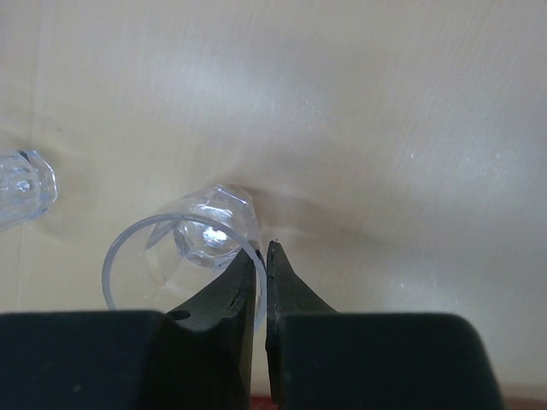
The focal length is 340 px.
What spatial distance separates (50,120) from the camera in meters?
0.22

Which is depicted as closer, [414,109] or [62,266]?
[414,109]

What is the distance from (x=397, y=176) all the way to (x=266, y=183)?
0.222 ft

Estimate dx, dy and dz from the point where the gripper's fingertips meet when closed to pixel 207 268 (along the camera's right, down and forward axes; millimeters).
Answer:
(-36, 18, 58)

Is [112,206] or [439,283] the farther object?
[112,206]

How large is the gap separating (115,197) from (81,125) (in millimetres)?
50

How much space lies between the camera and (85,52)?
199 millimetres

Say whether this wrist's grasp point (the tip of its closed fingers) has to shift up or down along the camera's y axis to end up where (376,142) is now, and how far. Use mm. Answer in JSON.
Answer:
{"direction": "up", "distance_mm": 51}

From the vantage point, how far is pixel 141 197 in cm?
21.1

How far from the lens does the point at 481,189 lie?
156mm

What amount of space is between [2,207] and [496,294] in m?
0.32

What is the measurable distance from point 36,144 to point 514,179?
28.1 centimetres

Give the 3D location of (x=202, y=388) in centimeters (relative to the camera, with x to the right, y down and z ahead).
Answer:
(-1.1, 2.7, 5.0)

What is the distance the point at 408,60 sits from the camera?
6.01 inches

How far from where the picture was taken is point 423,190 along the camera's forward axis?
0.537 feet

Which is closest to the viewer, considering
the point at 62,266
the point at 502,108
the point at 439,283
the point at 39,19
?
the point at 502,108

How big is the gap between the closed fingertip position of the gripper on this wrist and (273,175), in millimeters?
50

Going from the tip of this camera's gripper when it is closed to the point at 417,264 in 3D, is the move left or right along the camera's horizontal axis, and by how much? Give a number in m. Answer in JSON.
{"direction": "right", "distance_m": 0.078}

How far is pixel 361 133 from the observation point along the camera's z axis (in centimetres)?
16.6

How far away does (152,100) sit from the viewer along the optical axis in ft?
0.64

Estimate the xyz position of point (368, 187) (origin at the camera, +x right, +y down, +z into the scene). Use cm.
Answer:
(4.7, -1.0, 17.1)

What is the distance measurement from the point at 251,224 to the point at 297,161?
44 mm

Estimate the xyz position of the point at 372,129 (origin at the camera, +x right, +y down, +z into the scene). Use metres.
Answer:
(0.047, -0.038, 0.164)

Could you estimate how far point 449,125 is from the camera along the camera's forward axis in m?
0.15

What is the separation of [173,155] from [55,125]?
0.292ft

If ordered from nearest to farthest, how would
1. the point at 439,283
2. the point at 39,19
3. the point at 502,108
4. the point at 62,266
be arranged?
the point at 502,108 → the point at 439,283 → the point at 39,19 → the point at 62,266

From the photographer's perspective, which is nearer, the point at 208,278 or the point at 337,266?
the point at 337,266
